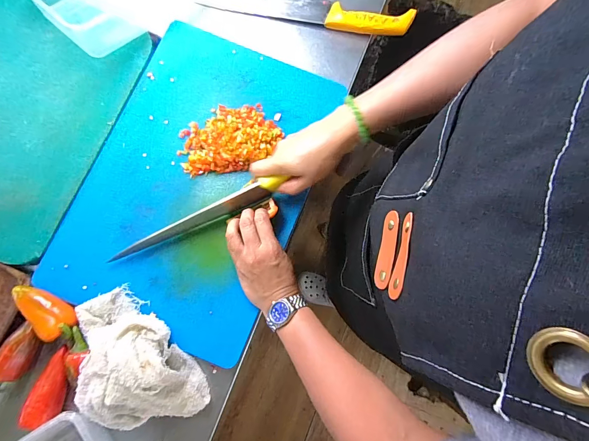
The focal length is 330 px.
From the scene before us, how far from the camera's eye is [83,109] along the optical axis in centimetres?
48.1

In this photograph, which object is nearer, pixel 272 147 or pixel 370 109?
pixel 370 109

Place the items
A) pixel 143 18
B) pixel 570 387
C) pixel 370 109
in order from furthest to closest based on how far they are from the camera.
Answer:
pixel 143 18
pixel 370 109
pixel 570 387

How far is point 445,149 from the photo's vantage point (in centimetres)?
22.3

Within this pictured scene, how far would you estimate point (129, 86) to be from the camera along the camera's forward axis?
49.2 cm

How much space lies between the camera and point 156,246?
460 mm

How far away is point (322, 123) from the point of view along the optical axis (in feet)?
1.323

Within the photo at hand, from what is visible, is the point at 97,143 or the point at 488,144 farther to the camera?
the point at 97,143

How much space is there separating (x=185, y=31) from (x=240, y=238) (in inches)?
13.55

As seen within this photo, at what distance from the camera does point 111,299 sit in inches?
17.19

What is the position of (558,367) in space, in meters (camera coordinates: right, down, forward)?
(0.110, 0.061, 0.136)

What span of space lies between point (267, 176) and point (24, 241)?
1.126 ft

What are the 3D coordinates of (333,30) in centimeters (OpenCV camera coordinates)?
(6.4, -31.6, 54.3)

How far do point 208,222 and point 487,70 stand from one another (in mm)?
373

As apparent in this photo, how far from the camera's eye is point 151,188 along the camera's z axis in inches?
18.65

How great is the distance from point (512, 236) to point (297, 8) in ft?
1.755

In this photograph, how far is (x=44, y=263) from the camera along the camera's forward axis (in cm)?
44.6

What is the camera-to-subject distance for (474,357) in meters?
0.162

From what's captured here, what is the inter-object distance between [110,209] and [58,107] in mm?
172

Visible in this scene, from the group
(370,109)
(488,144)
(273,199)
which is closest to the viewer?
(488,144)

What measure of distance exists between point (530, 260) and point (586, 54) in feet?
0.339

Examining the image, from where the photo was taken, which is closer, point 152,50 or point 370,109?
point 370,109

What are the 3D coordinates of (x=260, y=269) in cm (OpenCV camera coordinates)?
(-4.3, 6.2, 41.5)
